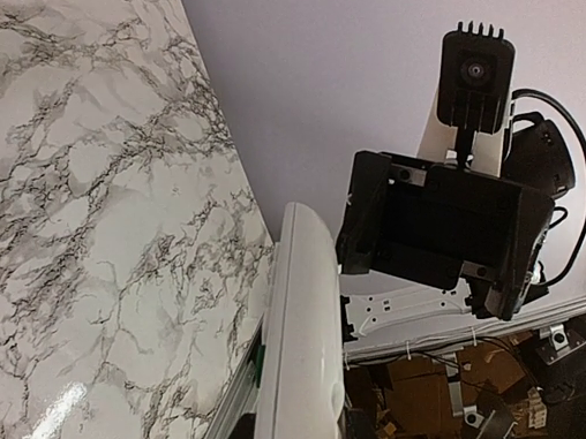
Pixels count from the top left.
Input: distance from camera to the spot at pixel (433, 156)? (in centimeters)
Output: The spot at pixel (433, 156) sits about 21.7 cm away.
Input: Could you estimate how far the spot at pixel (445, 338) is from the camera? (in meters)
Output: 0.833 m, roughly.
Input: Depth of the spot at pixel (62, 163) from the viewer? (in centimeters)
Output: Maybe 33.1 cm.
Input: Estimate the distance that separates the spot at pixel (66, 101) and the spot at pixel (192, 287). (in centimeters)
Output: Best guess: 27.4 cm.
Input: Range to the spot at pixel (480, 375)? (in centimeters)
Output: Looks like 231.6 cm.
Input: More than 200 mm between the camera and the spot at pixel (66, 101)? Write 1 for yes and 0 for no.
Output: 1
